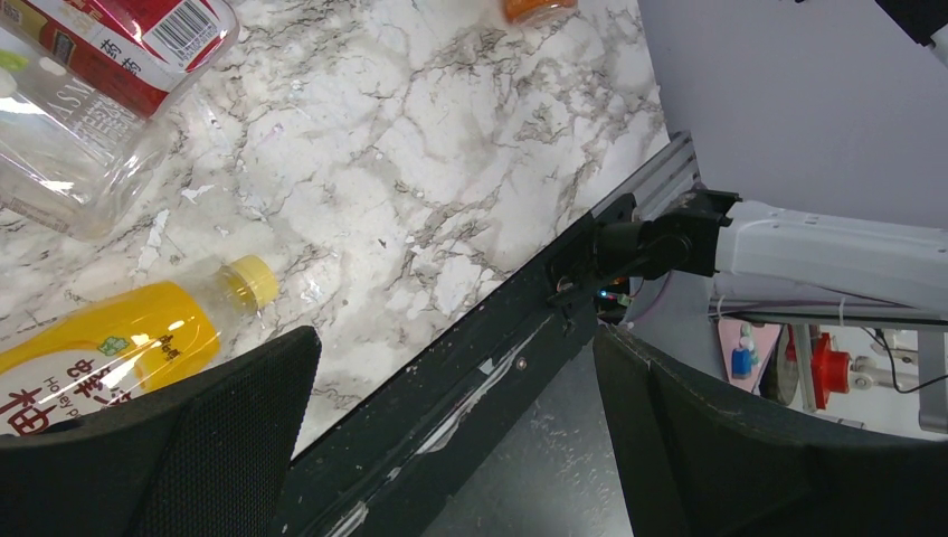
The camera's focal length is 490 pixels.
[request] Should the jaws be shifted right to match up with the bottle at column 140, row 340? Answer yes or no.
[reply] No
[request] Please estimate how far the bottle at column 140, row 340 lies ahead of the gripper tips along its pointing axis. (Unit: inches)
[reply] ~1.4 inches
